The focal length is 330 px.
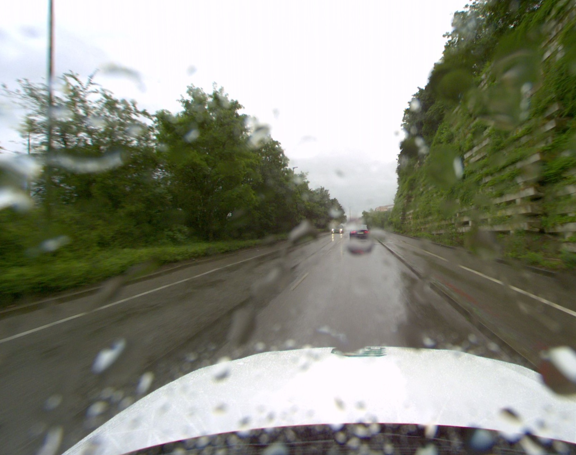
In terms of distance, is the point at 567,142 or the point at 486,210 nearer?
the point at 567,142

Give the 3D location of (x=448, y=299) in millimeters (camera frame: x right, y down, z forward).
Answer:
(3070, 1354, 5890)

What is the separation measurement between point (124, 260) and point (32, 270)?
2.60 metres

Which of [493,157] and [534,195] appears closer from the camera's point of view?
[534,195]

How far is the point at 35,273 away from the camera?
7671 millimetres

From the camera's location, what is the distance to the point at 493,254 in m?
10.3

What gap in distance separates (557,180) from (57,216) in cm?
1592

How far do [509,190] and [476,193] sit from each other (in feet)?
13.0

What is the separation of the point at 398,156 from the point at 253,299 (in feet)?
204

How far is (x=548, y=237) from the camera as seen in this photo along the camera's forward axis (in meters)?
9.48

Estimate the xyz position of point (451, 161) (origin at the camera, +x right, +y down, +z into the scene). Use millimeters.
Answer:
(11490, -4588, 21458)

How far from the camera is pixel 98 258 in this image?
10.5m

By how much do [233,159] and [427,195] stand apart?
1693cm

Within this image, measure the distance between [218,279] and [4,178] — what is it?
4799 mm

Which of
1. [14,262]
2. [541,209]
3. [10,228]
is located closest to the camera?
[14,262]

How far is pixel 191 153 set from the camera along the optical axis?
56.3 feet

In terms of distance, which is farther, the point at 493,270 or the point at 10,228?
the point at 10,228

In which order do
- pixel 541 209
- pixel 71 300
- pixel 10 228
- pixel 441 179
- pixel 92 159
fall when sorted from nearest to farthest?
pixel 71 300, pixel 10 228, pixel 541 209, pixel 92 159, pixel 441 179

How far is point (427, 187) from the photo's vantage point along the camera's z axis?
29.4 m

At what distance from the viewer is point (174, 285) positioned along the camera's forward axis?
9084 mm

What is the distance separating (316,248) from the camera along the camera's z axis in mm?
20058

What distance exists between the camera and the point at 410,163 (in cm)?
4926

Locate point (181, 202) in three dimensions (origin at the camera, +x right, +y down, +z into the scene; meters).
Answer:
(-4.38, -1.11, 15.67)
